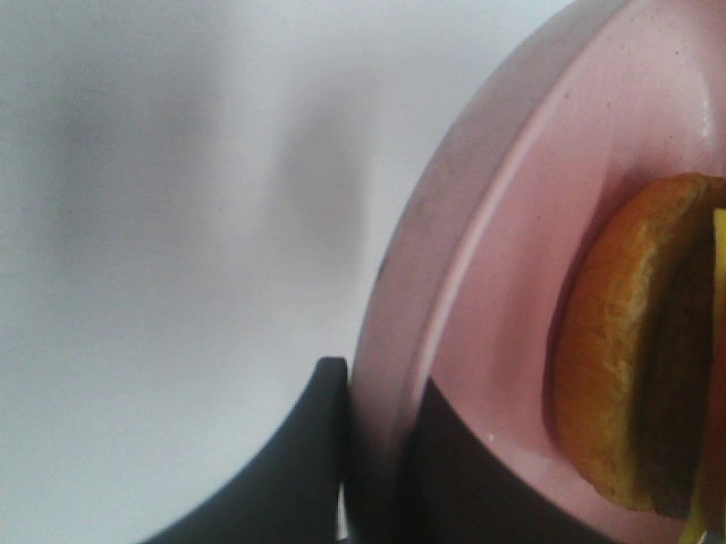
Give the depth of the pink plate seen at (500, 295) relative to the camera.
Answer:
5.3 inches.
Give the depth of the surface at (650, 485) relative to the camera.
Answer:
5.5 inches.
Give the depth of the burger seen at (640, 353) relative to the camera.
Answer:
5.5 inches.
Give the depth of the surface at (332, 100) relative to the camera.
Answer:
9.0 inches.
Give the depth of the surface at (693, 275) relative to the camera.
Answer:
5.7 inches.
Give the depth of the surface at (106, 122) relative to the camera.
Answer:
6.9 inches.
